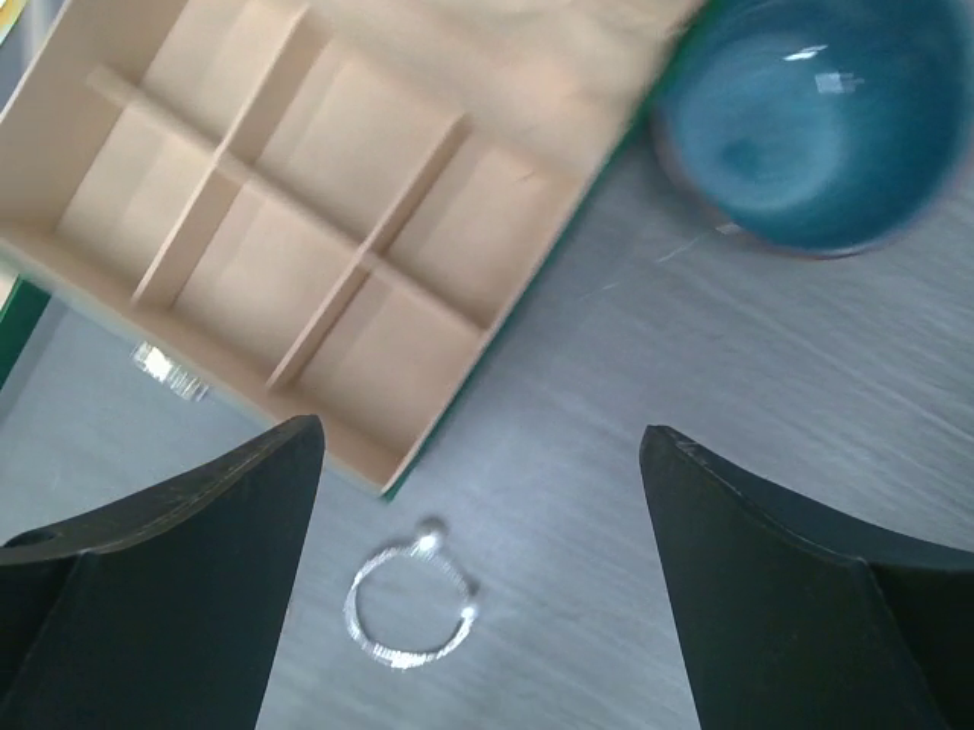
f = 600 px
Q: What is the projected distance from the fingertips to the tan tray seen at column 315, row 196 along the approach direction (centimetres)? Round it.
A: 18 centimetres forward.
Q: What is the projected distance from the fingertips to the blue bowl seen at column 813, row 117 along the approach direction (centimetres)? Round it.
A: 20 centimetres forward.
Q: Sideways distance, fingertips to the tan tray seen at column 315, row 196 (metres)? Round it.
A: That's 0.09 metres to the left.
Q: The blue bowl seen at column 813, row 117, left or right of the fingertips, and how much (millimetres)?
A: My estimate is 162 millimetres to the right.
